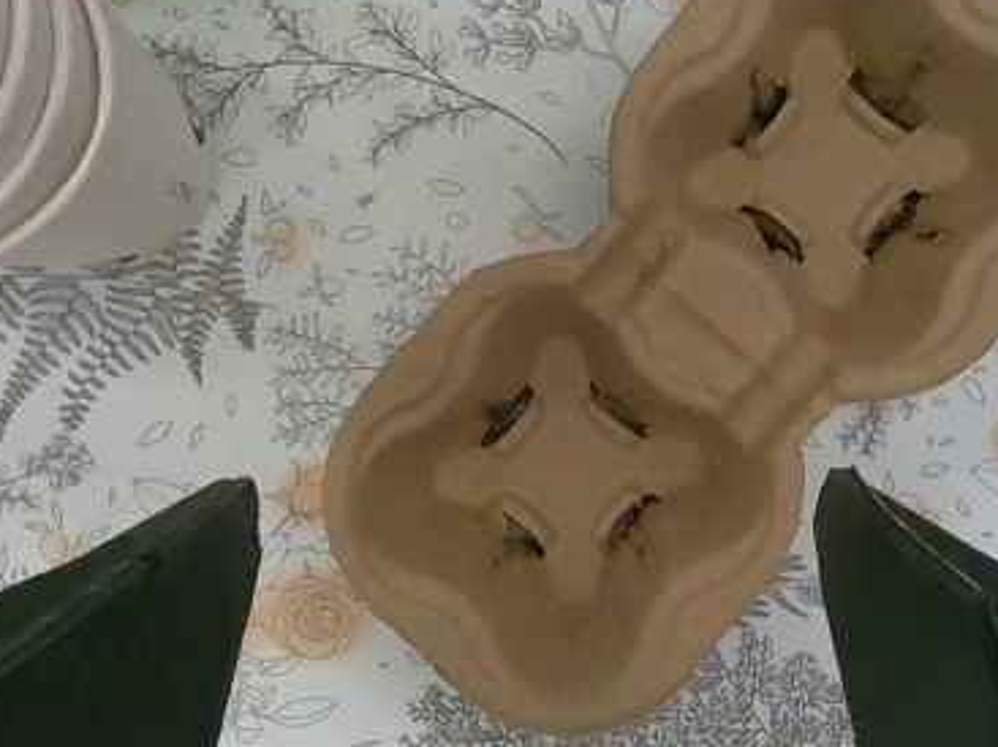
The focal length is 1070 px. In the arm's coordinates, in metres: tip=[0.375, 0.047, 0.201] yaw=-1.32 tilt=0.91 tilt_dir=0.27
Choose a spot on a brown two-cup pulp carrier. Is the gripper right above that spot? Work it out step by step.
Brown two-cup pulp carrier: at (724, 302)
Spot straight below the gripper: (560, 456)
Error right in the image ≈ 0.040 m
Error up in the image ≈ 0.038 m
Image right, in the arm's axes = (cos(yaw), sin(yaw)) = (cos(-1.32), sin(-1.32)) = (0.248, -0.969)
Image up, in the arm's axes = (-sin(yaw), cos(yaw)) = (0.969, 0.248)
Move = error right · image right + error up · image up = 0.040 · (0.248, -0.969) + 0.038 · (0.969, 0.248) = (0.047, -0.029) m
Goal = tip + move = (0.375, 0.047) + (0.047, -0.029) = (0.422, 0.018) m
Distance to move = √(0.047² + (-0.029)²) = 0.055 m
Lined up (within 0.02 m)? 0.055 ≥ 0.02, so no
